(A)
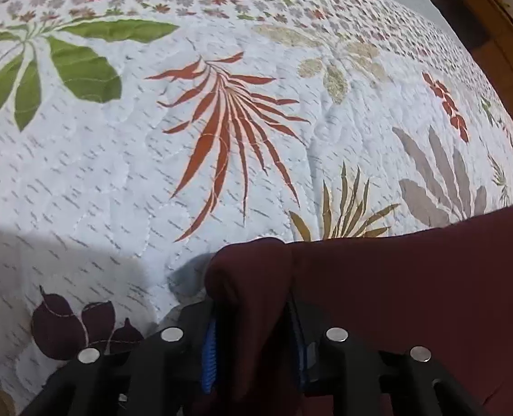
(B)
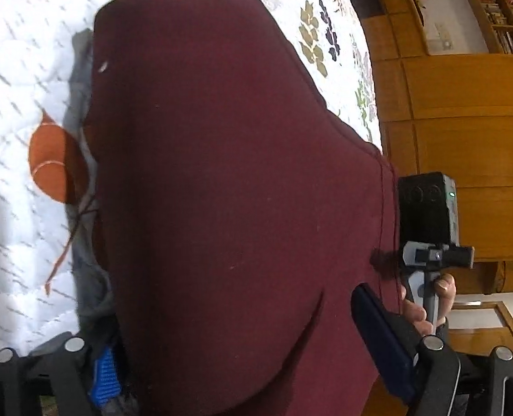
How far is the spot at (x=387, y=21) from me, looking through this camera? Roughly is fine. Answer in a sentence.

It's roughly 127 centimeters from the lens.

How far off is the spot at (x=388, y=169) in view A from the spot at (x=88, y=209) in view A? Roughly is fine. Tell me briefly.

Straight line: 19 centimeters.

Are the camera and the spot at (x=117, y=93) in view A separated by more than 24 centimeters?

No.

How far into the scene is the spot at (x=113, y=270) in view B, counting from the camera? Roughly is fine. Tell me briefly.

Estimated at 7 centimeters.

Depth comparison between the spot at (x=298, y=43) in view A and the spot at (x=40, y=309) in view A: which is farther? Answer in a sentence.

The spot at (x=298, y=43) in view A is further away.

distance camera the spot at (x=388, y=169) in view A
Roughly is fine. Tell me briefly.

Maybe 19 centimeters.

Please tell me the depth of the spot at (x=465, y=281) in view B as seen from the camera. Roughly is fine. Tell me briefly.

About 131 centimeters.

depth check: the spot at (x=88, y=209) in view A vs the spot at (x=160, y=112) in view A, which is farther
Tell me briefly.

the spot at (x=160, y=112) in view A

